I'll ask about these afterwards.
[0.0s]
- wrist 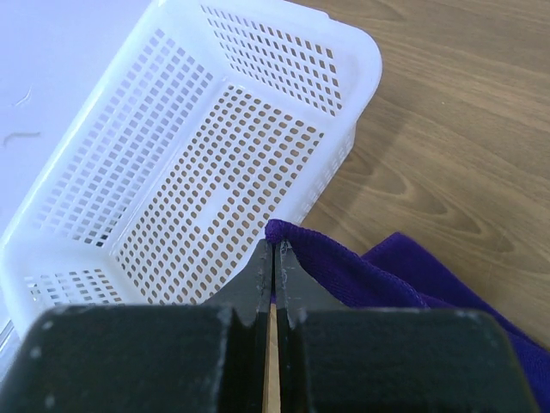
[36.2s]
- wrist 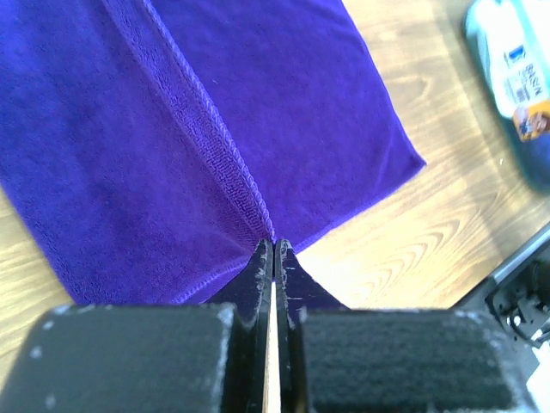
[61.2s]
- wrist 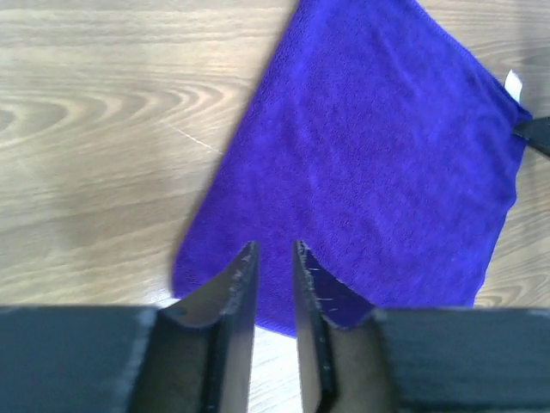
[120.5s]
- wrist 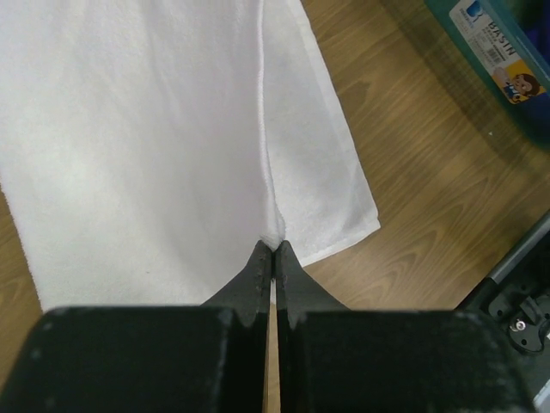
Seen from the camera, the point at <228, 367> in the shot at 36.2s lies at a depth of 3.6 cm.
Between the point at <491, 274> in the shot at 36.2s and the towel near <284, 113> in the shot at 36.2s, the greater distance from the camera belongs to the point at <491, 274> in the shot at 36.2s.
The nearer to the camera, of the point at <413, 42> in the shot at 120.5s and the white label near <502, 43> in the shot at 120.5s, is the white label near <502, 43> in the shot at 120.5s.
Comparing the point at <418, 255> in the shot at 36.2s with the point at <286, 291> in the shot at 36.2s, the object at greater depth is the point at <418, 255> in the shot at 36.2s.
